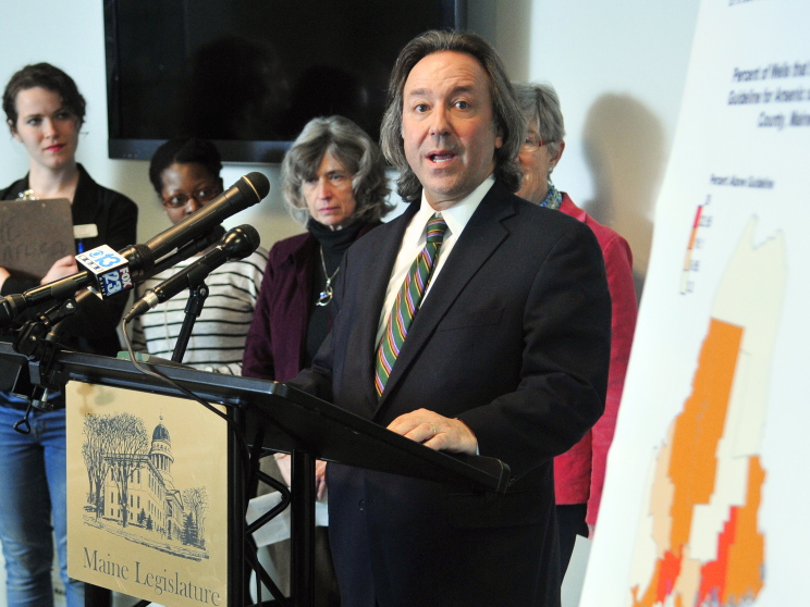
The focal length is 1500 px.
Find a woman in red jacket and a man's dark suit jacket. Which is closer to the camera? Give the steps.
Woman in red jacket: pixel (626, 306), depth ≈ 301.2 cm
Man's dark suit jacket: pixel (513, 406), depth ≈ 217.9 cm
Compare the depths: 217.9 < 301.2
Closer: man's dark suit jacket
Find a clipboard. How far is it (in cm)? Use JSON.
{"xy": [26, 234], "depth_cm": 316.3}
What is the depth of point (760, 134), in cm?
156.6
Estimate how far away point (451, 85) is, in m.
2.41
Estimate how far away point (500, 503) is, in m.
2.30
